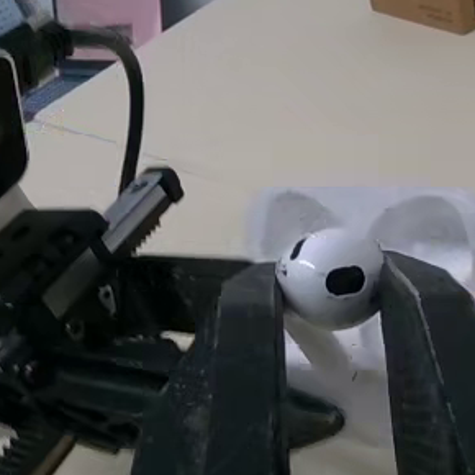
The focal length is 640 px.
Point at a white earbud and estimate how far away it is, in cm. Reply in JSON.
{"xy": [330, 271], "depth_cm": 9.5}
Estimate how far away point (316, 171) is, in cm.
45.0
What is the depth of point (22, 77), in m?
0.161
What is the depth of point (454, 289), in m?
0.081
